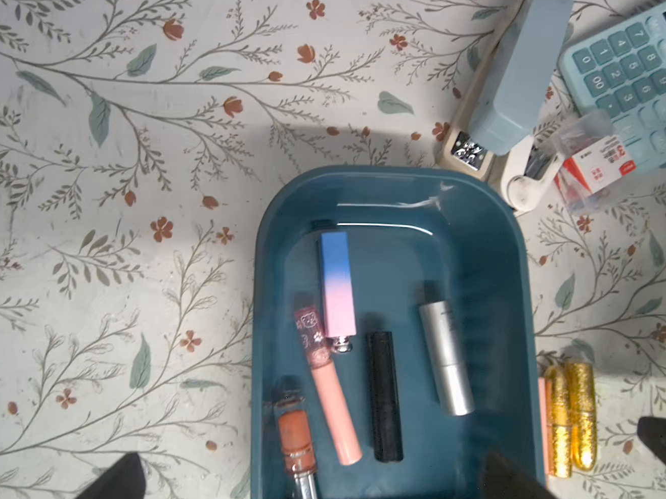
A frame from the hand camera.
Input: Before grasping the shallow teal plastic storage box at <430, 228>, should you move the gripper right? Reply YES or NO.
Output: YES
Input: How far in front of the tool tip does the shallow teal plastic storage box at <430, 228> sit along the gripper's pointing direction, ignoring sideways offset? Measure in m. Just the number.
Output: 0.185
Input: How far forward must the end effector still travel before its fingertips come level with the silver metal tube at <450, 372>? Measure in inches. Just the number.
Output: 4.8
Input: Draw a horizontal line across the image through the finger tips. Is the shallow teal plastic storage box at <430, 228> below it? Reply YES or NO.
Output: NO
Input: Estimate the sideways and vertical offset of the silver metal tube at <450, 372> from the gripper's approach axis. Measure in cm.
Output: right: 9.9 and down: 7.7
